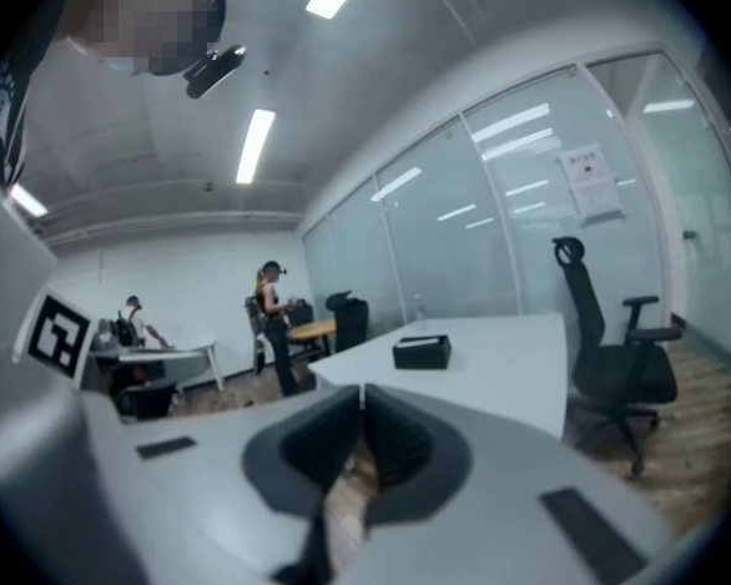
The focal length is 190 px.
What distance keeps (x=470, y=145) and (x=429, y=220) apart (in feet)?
2.390

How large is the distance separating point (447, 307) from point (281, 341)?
1723 mm

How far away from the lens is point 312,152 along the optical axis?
8.151 feet

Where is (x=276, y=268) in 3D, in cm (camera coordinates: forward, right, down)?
(209.5, -106.3, -28.6)

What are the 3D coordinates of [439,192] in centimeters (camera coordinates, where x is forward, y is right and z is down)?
(146.7, 64.7, -87.1)

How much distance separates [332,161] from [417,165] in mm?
1626

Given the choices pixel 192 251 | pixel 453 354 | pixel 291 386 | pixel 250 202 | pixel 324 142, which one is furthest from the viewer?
pixel 250 202

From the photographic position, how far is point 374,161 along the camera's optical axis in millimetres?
1955

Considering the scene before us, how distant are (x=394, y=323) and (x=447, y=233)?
1.119 metres

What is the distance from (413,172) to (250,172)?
2031 millimetres

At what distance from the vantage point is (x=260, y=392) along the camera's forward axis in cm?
215.2

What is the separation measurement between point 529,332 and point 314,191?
11.493 ft

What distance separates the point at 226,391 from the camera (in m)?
2.212

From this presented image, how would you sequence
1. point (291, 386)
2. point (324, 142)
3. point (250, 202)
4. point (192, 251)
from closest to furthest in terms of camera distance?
point (291, 386) < point (324, 142) < point (192, 251) < point (250, 202)

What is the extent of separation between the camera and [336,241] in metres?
2.773

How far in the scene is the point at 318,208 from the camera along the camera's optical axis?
304.7 centimetres

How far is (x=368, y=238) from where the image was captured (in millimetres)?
2231

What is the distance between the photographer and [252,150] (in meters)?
1.620

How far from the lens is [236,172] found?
7.651 feet

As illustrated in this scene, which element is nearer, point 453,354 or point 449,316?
point 453,354

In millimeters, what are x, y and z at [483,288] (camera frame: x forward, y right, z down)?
(1331, 922, -32)

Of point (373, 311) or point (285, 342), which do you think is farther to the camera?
point (373, 311)
